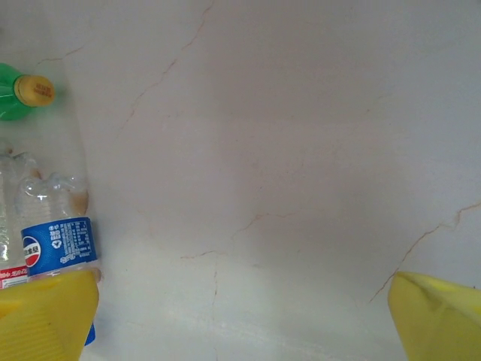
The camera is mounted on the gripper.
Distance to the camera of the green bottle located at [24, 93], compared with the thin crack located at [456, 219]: farther.
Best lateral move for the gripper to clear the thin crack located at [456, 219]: left.
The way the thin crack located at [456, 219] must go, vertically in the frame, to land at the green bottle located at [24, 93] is up.
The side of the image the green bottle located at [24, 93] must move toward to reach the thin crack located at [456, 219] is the right.
